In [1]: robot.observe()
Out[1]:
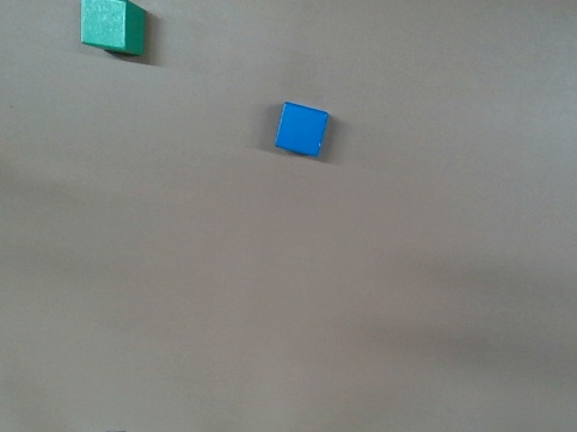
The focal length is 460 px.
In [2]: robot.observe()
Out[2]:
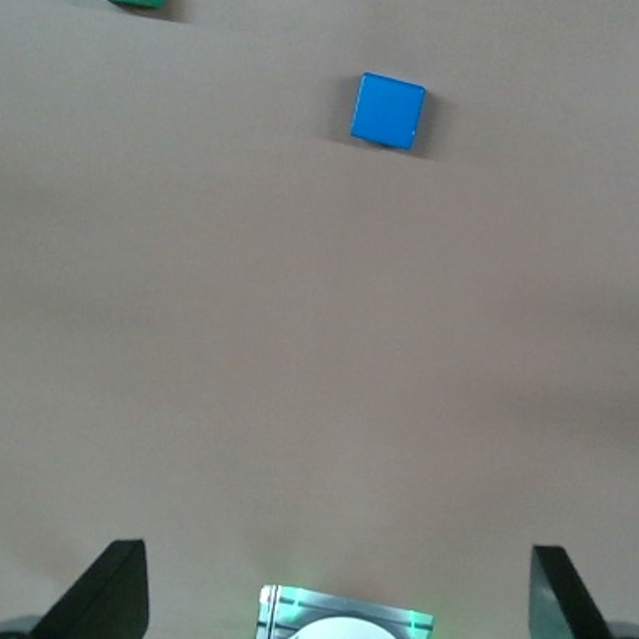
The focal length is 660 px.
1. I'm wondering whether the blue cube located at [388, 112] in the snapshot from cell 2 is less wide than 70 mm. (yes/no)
yes
